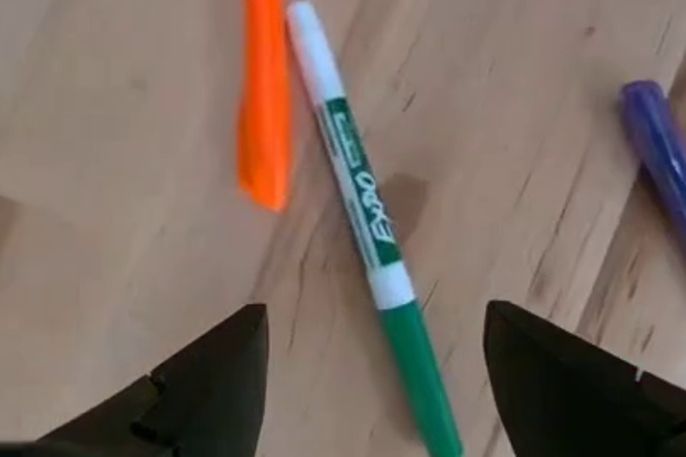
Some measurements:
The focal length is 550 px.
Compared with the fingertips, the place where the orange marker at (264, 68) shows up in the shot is higher.
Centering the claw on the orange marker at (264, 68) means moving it 29 mm to the left and 44 mm up.
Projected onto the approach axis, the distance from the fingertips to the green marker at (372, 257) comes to 45 mm.
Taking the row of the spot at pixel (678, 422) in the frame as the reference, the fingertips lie above it.
